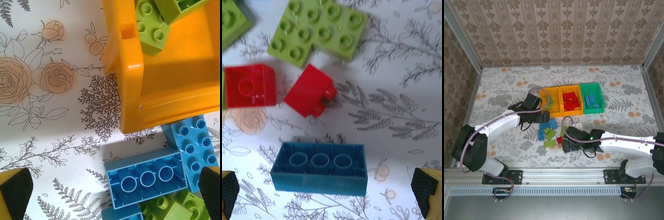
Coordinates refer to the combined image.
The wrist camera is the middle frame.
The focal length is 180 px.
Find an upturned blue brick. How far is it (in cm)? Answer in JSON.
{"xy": [319, 167], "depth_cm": 12.0}
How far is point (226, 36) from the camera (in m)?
0.143
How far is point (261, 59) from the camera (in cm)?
15.3
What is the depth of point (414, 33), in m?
0.138
